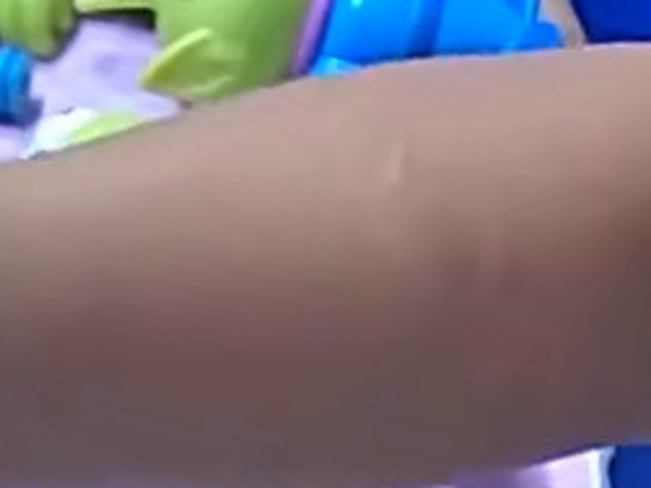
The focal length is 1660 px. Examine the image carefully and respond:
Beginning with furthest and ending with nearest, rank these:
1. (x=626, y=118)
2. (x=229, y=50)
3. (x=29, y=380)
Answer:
1. (x=229, y=50)
2. (x=626, y=118)
3. (x=29, y=380)

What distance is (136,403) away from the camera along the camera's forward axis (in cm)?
23.5

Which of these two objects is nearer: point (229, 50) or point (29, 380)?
point (29, 380)

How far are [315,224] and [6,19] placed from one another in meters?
0.39

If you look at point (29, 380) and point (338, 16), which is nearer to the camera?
point (29, 380)

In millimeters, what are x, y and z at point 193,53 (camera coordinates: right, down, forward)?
(-43, -61, 534)

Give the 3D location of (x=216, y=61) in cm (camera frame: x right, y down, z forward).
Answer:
(-3.5, -5.9, 53.4)

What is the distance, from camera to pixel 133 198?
234 mm

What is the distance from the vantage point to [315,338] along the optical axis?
25.0cm

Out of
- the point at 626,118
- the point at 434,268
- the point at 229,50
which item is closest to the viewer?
the point at 434,268

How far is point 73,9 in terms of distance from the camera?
2.002 ft

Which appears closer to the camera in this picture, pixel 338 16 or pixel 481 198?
pixel 481 198

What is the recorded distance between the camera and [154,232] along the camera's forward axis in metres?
0.23

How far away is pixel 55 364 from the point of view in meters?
0.22

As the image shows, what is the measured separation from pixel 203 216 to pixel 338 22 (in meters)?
0.33

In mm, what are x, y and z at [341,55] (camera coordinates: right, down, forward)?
(5, -62, 550)

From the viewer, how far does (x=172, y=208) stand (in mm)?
237

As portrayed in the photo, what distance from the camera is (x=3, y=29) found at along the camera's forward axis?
613 mm

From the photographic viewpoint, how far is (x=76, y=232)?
22.7cm

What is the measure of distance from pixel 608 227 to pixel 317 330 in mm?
52

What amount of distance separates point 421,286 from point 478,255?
0.44 inches

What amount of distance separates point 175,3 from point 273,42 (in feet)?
0.12
